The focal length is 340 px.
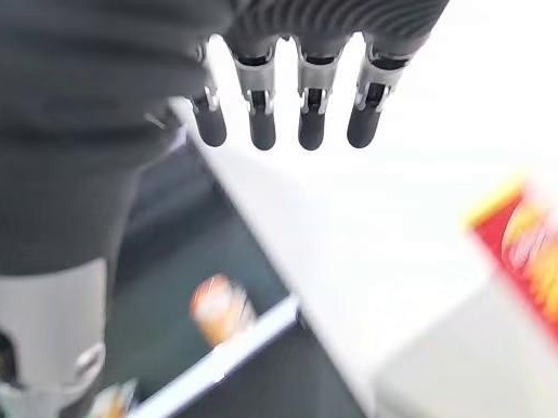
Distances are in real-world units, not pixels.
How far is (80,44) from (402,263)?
23.57 inches

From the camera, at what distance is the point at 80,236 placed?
2.48 inches

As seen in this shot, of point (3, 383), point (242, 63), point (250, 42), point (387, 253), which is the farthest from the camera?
point (387, 253)

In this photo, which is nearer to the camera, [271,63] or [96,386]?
[96,386]

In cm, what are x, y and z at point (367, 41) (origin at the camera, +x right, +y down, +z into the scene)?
(2.8, -5.4, 10.9)

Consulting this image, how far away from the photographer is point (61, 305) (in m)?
0.067

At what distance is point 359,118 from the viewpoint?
0.158m

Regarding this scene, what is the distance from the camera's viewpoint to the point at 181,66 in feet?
0.187

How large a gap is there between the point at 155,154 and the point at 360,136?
0.413ft

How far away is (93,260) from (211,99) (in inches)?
4.14

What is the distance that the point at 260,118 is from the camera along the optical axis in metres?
0.173

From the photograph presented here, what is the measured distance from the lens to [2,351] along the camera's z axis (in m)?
0.065

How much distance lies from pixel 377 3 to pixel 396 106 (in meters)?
0.571

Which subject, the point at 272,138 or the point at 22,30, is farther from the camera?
the point at 272,138

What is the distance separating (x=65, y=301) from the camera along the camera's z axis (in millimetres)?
67

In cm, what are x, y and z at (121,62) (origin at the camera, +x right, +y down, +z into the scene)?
(-2.3, -2.1, 4.9)

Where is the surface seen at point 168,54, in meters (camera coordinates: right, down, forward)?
(-0.018, -0.024, 0.054)

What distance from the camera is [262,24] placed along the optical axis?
0.079 metres

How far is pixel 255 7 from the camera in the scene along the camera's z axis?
67 millimetres

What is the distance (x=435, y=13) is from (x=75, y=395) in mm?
121

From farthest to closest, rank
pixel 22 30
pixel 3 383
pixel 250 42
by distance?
pixel 250 42 → pixel 3 383 → pixel 22 30

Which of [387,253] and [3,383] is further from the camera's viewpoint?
[387,253]

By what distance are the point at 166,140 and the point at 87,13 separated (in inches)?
0.90
